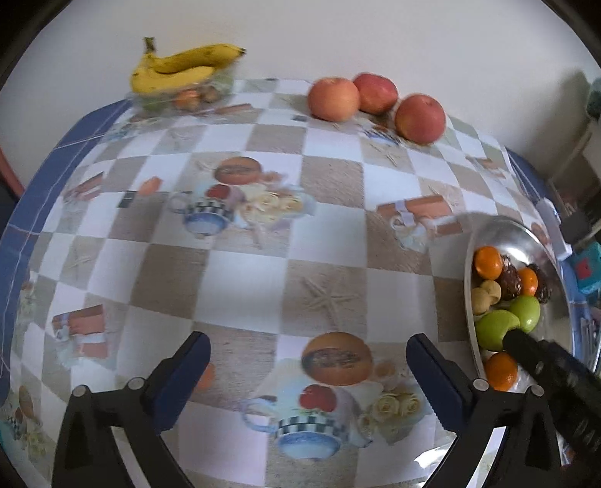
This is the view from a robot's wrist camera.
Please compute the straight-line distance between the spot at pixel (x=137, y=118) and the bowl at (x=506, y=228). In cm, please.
58.6 centimeters
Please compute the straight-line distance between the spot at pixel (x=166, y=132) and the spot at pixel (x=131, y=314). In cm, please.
25.4 centimeters
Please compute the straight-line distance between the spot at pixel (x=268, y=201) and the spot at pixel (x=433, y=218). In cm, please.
16.9 centimeters
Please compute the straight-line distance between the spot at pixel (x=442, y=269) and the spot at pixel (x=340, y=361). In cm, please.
13.0 centimeters
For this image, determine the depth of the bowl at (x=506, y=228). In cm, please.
19.8 centimeters
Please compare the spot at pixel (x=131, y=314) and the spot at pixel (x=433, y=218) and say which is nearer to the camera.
the spot at pixel (x=131, y=314)
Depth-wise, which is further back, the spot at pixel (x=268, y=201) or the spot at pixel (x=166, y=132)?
the spot at pixel (x=166, y=132)
